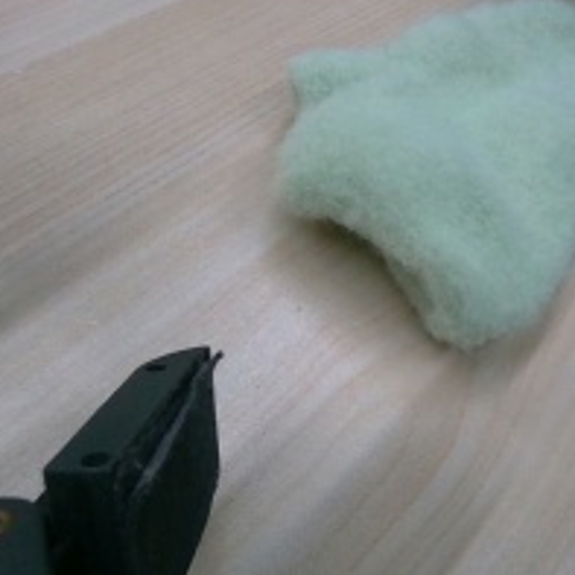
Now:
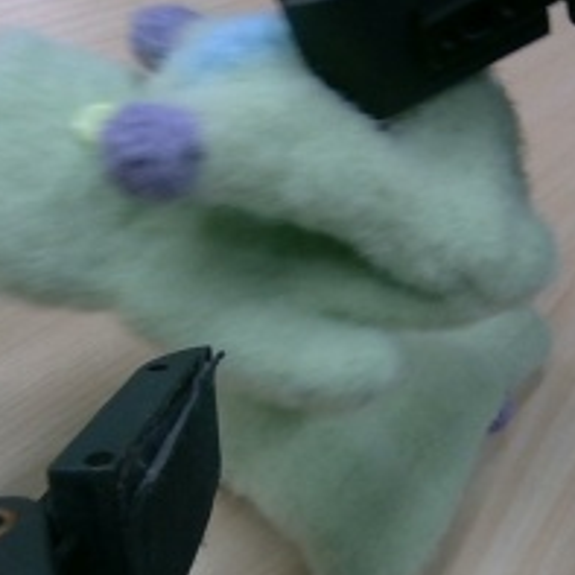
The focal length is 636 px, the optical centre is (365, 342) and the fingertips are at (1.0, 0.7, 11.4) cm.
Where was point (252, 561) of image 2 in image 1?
[360, 308]
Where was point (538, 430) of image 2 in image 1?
out of view
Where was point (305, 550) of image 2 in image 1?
[415, 297]
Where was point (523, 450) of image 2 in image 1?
out of view
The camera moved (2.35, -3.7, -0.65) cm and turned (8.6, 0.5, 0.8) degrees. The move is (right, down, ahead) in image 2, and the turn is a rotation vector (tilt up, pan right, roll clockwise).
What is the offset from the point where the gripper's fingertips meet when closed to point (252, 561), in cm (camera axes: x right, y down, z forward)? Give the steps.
Match in image 1: (360, 308)
Lens distortion: small
Corrected for the turn = (360, 308) rotated by (-8.6, -0.5, -0.8) degrees = (355, 404)
Shift in y = 404 - 561 = -157 px
Pixels from centre = 404 - 342 = 62 px
Depth = (focal length · move down - pixels from centre · move ahead) / shift = (636 · (-3.7) - 62 · (-0.65)) / (-157) = (-2353.2 - (-40.3)) / (-157) = -2312.9 / (-157) = 14.7 cm
Right of the camera = (x - centre x) · depth / focal length = (252 - 365) · 14.7 / 636 = -2.6 cm
Down from the camera = (y - centre y) · depth / focal length = (561 - 342) · 14.7 / 636 = 5.1 cm
Offset = (right, down, depth) - fingertips = (-2.6, 5.1, 14.7) - (1.0, 0.7, 11.4) = (-3.6, 4.4, 3.3) cm
Between the fingers? no
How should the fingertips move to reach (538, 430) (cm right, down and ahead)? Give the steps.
Match in image 1: out of view, so can't triangulate
Depth ≈ 18.9 cm
Right of the camera = (x - centre x) · depth / focal length = (538 - 365) · 18.9 / 636 = 5.1 cm
Down from the camera = (y - centre y) · depth / focal length = (430 - 342) · 18.9 / 636 = 2.6 cm
Offset = (right, down, depth) - fingertips = (5.1, 2.6, 18.9) - (1.0, 0.7, 11.4) = (4.1, 1.9, 7.5) cm
Between the fingers? no
